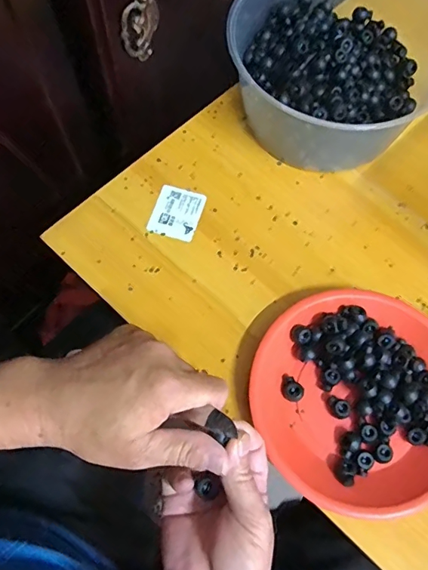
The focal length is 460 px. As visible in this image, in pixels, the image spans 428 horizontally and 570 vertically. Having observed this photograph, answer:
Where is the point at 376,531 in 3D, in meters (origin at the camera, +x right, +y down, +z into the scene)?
(0.136, 0.207, 0.368)

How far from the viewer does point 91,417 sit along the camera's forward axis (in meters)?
0.282

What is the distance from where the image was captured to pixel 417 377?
410 millimetres

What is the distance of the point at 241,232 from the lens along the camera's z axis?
482 millimetres

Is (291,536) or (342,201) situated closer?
(291,536)

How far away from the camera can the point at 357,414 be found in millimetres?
403

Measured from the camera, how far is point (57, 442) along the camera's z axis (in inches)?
11.53

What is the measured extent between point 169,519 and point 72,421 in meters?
0.107

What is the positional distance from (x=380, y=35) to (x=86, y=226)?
1.263 ft

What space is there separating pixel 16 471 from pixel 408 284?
0.427 meters

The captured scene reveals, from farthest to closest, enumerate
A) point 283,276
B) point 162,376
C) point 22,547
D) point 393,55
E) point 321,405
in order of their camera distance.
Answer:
point 393,55, point 283,276, point 321,405, point 22,547, point 162,376

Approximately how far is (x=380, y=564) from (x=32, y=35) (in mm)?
602

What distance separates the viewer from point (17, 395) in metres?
0.293

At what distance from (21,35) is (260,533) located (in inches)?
19.95

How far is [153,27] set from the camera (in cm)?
52.1

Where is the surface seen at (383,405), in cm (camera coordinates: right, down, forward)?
(14.9, 10.6, 39.0)

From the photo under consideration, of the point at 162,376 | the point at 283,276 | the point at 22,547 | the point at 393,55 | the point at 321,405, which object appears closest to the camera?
the point at 162,376

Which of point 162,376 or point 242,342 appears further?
point 242,342

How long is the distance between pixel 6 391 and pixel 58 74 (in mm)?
419

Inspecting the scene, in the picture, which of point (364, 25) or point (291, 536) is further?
point (364, 25)

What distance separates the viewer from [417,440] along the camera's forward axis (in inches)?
15.44

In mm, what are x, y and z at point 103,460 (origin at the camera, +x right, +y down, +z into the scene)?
(-71, 114, 291)

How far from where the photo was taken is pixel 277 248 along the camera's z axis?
0.476 meters
